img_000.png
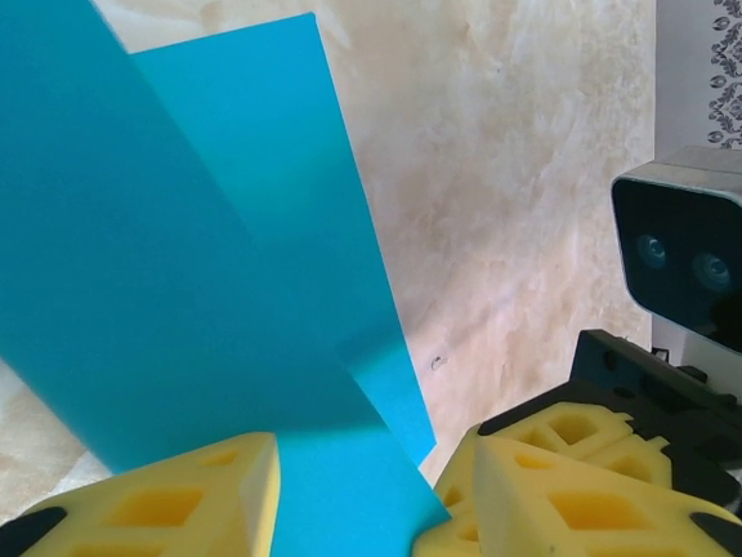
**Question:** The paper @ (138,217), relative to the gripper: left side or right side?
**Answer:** That's left.

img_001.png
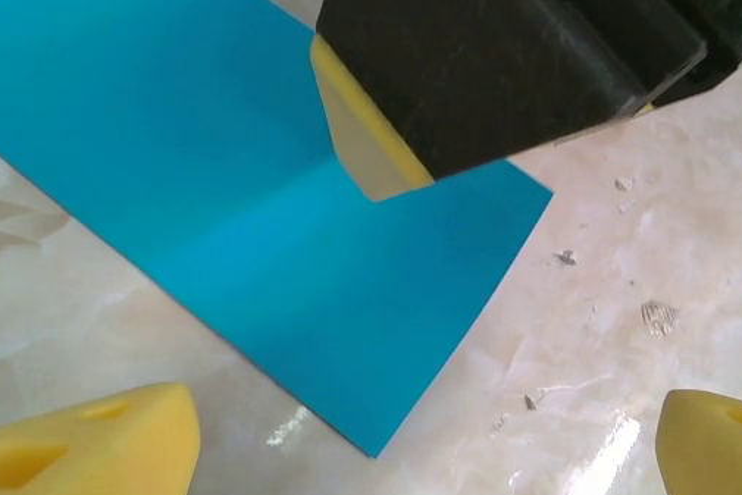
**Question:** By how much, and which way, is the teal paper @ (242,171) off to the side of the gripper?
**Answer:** Probably 63 millimeters left.

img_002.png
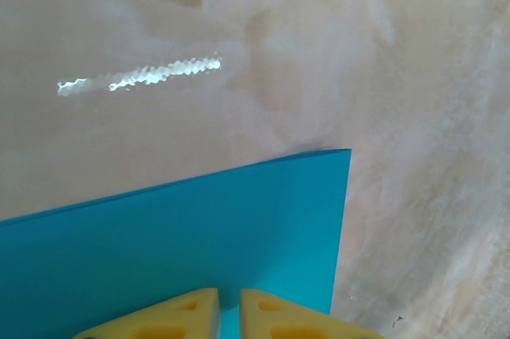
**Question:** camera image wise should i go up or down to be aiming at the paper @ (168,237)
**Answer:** Shift up, then it points at the paper @ (168,237).

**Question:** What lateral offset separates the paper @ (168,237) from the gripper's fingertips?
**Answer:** Just about 13 millimeters left.

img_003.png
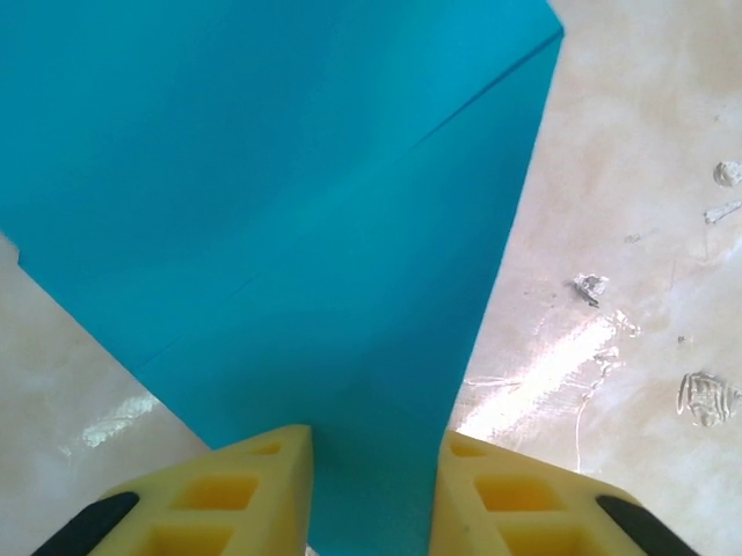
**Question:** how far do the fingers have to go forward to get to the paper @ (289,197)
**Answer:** It's 29 millimeters.

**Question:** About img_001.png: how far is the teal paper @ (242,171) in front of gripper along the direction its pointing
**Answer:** 112 millimeters ahead.

